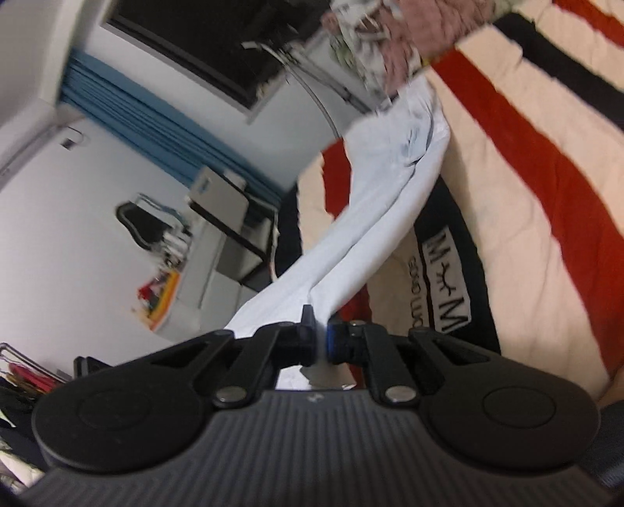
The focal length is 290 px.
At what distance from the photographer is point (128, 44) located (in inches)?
53.89

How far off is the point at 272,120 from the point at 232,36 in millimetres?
681

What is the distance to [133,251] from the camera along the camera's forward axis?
153.6 centimetres

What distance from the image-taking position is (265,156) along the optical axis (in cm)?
206.8

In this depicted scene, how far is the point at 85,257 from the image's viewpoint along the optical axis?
4.197 feet

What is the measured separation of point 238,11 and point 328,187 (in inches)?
62.75

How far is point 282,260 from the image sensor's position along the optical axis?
706mm

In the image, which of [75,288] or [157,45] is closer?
[75,288]

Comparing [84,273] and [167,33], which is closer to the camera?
[84,273]

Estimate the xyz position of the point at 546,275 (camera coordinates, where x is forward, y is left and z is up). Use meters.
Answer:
(0.243, -0.255, -0.040)

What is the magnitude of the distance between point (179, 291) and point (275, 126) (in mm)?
1257

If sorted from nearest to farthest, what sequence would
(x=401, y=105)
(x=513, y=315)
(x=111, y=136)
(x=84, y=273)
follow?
(x=513, y=315)
(x=401, y=105)
(x=84, y=273)
(x=111, y=136)

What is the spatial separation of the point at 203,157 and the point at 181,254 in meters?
0.751

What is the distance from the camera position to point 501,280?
0.291 m

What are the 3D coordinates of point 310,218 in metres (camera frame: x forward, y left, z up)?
(0.732, 0.014, 0.053)

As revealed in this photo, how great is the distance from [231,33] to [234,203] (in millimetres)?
1168

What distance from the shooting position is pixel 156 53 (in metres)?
1.468

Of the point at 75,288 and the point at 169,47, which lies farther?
the point at 169,47

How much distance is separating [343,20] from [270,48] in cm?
44.4

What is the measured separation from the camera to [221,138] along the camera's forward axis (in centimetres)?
196.8

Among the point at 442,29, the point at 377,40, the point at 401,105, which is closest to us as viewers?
the point at 401,105

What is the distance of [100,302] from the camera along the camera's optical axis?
1248 mm

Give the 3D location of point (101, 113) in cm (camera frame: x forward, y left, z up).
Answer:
(157.1, 160.9, 94.0)
